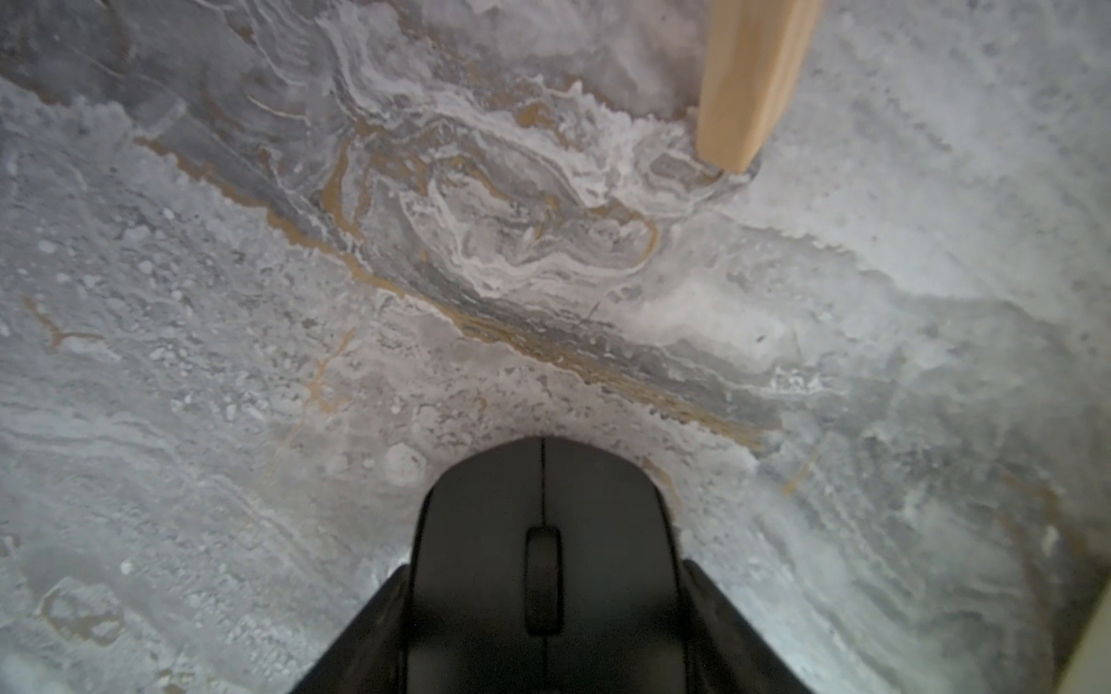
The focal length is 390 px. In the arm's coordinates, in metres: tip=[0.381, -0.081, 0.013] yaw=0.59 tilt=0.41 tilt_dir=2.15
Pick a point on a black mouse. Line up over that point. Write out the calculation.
Black mouse: at (488, 594)
Where the gripper would land: (546, 572)
Error right in the picture ≈ -0.011 m
Error up in the picture ≈ 0.009 m, ignoring height (the point only appears below the landing spot because of the viewpoint)
Picture right, in the arm's axes = (cos(yaw), sin(yaw)) = (cos(0.59), sin(0.59)) = (0.831, 0.556)
Picture up, in the arm's axes = (-sin(yaw), cos(yaw)) = (-0.556, 0.831)
Move = error right × picture right + error up × picture up = -0.011 × (0.831, 0.556) + 0.009 × (-0.556, 0.831) = (-0.014, 0.001) m
New position = tip + move = (0.381, -0.081) + (-0.014, 0.001) = (0.367, -0.080) m
Length of the move = √((-0.014)² + 0.001²) = 0.014 m
Lined up to begin with (within 0.02 m)? 0.014 < 0.02, so yes
